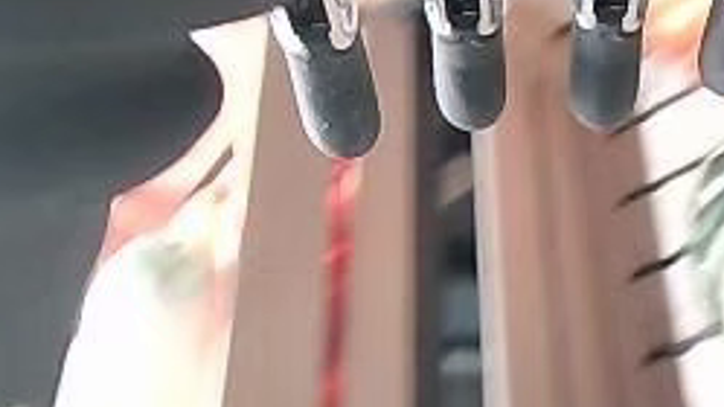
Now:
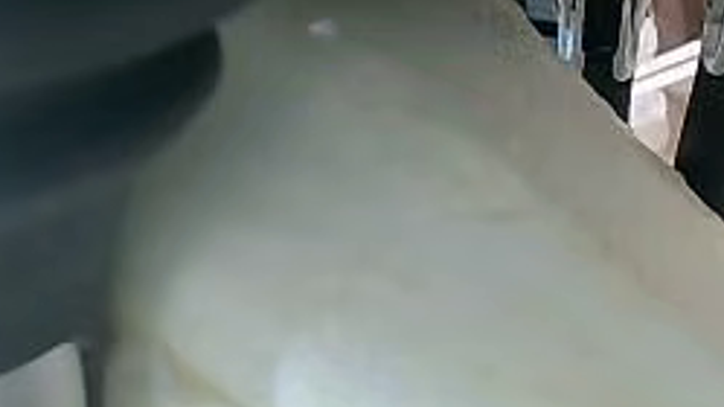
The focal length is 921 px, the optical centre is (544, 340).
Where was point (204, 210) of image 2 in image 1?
out of view
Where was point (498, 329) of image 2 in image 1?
out of view
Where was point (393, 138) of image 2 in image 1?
out of view
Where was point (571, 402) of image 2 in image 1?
out of view
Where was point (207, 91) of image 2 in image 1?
on the gripper
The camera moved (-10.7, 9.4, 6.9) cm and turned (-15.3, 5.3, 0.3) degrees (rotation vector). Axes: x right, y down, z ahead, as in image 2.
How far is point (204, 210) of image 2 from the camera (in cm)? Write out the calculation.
Same point in image 1: out of view, so can't triangulate
Depth by eye ≈ 8.0 cm
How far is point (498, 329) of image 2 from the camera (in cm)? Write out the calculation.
Same point in image 1: out of view, so can't triangulate
Depth by eye ≈ 9.9 cm
